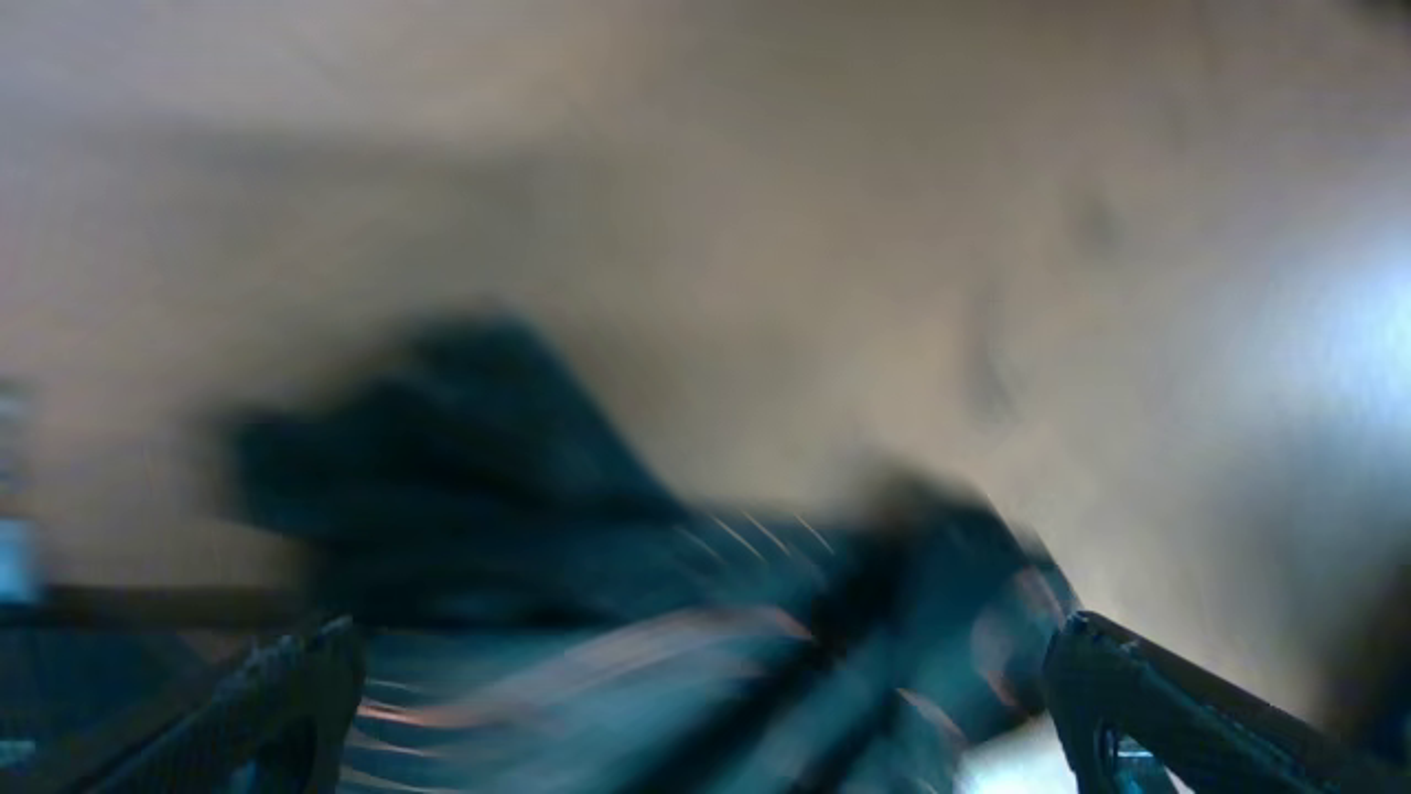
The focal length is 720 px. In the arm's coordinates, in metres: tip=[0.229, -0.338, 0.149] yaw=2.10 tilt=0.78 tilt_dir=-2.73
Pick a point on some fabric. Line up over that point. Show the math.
Fabric: at (633, 640)
Where the gripper would land: (655, 641)
Offset right in the picture: about -0.007 m
Offset up in the picture: about 0.000 m
Picture right, in the arm's axes = (cos(yaw), sin(yaw)) = (cos(2.10), sin(2.10)) = (-0.505, 0.863)
Picture up, in the arm's axes = (-sin(yaw), cos(yaw)) = (-0.863, -0.505)
Move = offset right * picture right + offset up * picture up = -0.007 * (-0.505, 0.863) + 0.000 * (-0.863, -0.505) = (0.004, -0.006) m
Target = tip + move = (0.229, -0.338) + (0.004, -0.006) = (0.233, -0.344) m
Length of the move = sqrt(0.004^2 + (-0.006)^2) = 0.007 m
Lined up before moving (within 0.02 m)? 0.007 < 0.02, so yes
